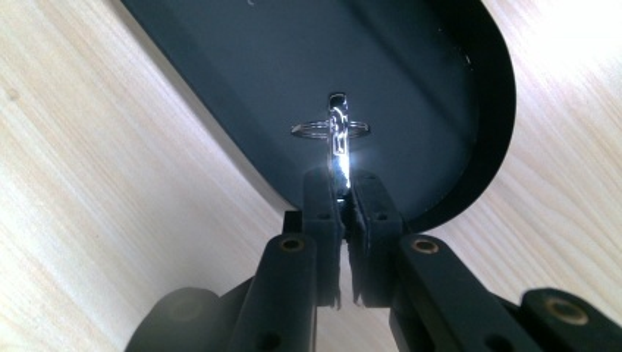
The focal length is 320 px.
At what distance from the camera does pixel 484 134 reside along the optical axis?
0.19 metres

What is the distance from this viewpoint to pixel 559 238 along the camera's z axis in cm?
20.9

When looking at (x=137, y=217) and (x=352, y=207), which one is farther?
(x=137, y=217)

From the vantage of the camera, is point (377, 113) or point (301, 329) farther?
point (377, 113)

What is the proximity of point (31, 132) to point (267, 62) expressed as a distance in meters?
0.13

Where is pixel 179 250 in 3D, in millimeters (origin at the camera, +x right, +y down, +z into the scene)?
(-70, 39, 171)

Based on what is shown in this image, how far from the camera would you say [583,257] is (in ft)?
0.69

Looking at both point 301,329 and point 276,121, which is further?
point 276,121

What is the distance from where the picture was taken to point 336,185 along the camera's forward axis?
0.332 ft

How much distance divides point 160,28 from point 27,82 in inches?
2.88

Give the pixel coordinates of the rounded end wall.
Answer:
(498, 94)

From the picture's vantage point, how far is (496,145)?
0.590ft

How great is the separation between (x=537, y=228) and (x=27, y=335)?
0.30 metres

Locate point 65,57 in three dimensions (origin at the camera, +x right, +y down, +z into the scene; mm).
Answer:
(-130, -63, 168)

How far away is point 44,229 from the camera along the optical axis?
16.1cm

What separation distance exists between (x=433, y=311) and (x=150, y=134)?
6.53 inches

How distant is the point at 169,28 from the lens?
6.94 inches

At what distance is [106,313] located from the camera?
6.43 inches
